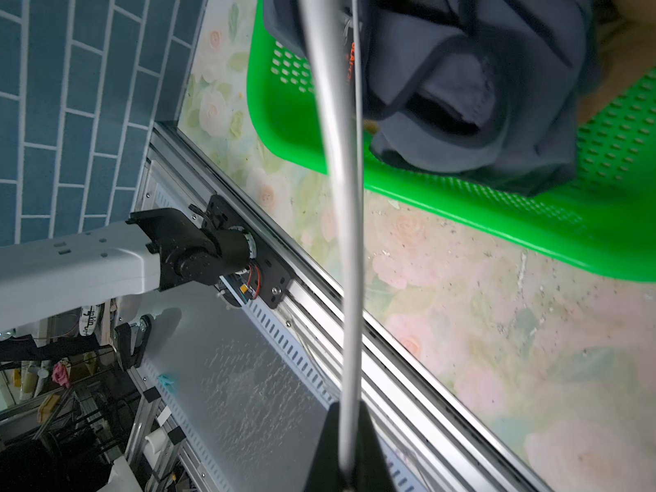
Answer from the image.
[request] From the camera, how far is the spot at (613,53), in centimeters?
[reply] 19.7 centimeters.
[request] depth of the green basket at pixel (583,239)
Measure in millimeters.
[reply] 159 millimeters.
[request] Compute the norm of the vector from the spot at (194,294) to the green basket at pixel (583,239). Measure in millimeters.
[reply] 565 millimeters.
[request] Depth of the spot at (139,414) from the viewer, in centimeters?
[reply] 66.5 centimeters.
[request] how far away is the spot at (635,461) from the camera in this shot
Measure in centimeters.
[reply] 21.7 centimeters.
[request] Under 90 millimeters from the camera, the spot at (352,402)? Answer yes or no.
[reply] Yes.
